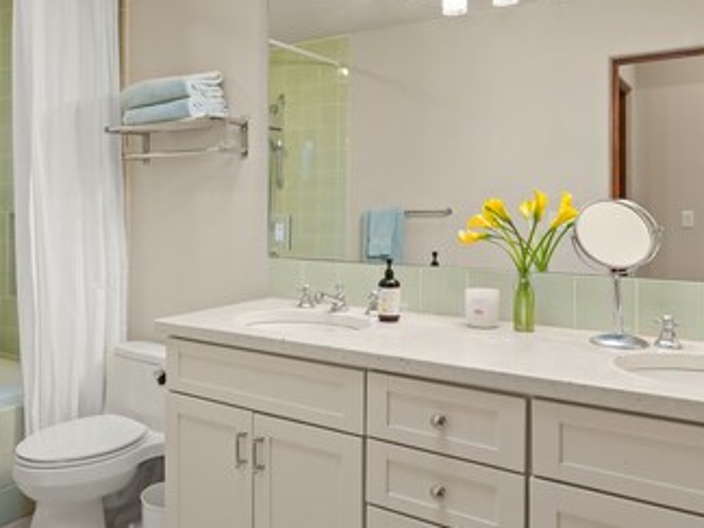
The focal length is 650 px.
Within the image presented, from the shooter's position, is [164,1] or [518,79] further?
[164,1]

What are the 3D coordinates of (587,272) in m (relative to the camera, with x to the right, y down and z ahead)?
(0.64, 0.02, 1.90)

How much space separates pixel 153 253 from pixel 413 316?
3.91ft

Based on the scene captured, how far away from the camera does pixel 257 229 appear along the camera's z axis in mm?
2430

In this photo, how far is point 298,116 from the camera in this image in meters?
2.34

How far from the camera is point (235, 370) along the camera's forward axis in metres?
1.77

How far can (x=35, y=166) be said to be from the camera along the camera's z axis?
2306 mm

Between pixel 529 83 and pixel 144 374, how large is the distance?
173cm

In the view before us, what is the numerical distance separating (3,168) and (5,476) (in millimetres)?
1620

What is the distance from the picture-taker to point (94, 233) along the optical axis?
253cm

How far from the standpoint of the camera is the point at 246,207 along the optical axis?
8.03 feet

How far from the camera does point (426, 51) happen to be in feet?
6.81

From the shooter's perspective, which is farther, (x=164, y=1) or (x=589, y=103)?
(x=164, y=1)

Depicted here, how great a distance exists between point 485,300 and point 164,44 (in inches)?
65.5

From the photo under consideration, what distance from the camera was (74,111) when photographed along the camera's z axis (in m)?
2.43

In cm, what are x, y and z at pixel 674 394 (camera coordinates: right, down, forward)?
(58, 23, 129)

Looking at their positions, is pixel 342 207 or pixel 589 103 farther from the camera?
pixel 342 207

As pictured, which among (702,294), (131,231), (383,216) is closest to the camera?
(702,294)

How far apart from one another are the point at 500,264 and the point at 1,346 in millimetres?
2639

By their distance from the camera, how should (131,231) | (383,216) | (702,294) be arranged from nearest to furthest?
(702,294) < (383,216) < (131,231)

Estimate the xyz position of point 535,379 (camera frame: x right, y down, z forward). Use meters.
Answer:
(0.36, 0.23, 1.38)

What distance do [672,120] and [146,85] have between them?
175 centimetres

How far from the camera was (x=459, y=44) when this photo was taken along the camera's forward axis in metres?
2.02
